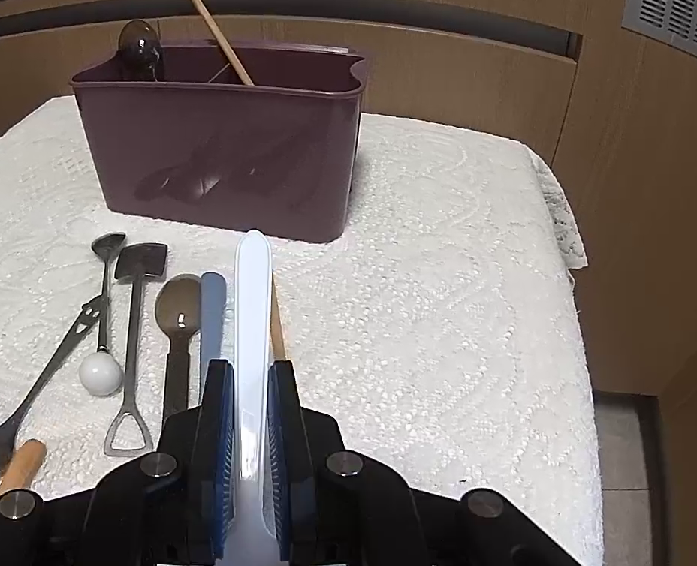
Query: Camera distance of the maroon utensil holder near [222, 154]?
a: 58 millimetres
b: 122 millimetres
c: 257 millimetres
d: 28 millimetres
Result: c
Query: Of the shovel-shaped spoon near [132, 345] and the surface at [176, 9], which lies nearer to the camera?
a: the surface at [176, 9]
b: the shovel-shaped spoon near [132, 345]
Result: b
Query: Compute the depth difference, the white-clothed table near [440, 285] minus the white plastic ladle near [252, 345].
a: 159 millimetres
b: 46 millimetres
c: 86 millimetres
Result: a
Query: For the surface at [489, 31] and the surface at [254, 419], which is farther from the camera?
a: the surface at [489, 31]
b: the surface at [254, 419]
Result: a
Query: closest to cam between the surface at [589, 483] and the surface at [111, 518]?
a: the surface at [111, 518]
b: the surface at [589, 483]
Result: a
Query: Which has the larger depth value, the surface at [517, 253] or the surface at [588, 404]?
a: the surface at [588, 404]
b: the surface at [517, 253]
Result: b
